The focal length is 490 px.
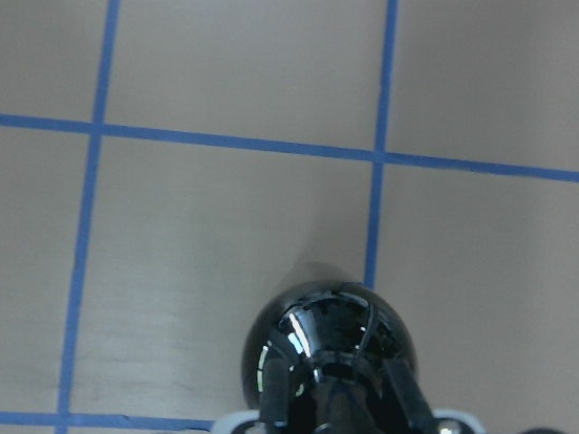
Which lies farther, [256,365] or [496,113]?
[496,113]

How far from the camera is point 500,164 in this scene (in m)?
0.430

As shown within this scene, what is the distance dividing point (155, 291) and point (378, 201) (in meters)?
0.203

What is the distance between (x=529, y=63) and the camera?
43.5 centimetres

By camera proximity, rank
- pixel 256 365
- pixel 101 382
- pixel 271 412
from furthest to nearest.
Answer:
pixel 101 382 → pixel 256 365 → pixel 271 412

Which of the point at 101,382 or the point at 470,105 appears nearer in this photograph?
the point at 101,382

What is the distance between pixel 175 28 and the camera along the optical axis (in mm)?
414

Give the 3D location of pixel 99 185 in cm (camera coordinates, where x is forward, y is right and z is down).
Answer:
(40.6, -15.8, -2.7)

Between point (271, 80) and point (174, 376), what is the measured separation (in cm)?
26.3

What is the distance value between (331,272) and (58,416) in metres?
0.252

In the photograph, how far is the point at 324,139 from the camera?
16.53 inches

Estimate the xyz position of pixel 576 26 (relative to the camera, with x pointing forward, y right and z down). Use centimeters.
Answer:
(43.9, 26.5, -17.6)

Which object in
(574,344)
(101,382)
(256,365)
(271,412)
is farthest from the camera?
(574,344)

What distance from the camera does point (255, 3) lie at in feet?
1.378

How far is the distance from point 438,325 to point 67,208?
0.329 m

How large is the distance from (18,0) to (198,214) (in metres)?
0.234

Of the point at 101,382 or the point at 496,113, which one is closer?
the point at 101,382

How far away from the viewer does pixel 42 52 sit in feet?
1.334

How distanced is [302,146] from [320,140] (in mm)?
16

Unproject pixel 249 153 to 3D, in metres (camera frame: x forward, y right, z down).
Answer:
(0.415, -0.034, -0.054)

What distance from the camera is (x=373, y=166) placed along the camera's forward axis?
422mm

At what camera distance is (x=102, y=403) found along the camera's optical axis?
0.399 metres

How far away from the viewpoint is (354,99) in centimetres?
42.3
